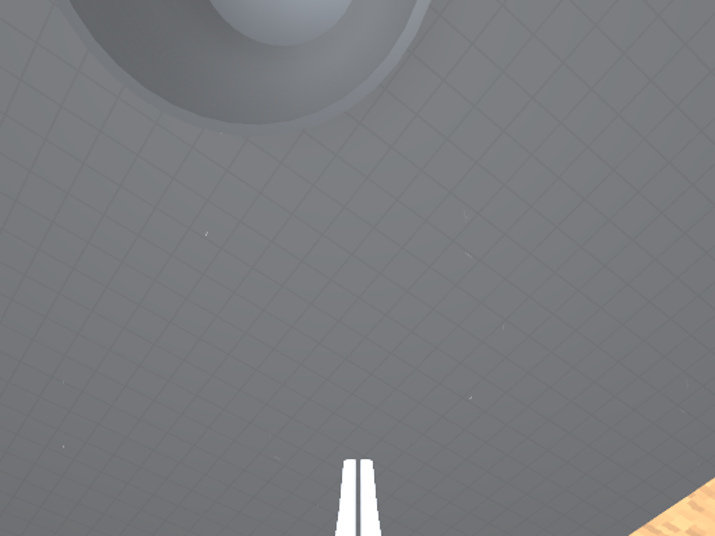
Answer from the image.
Question: Nearer to the end effector: the spot at (x=99, y=496) or the spot at (x=106, y=401)?
Answer: The spot at (x=106, y=401)

Question: Quick check: fingertips to the spot at (x=587, y=53), along the approach axis, how far?
Answer: 14.2 cm

Question: Sideways, where's the spot at (x=587, y=53) compared to the fingertips?
Answer: 8.8 cm to the right

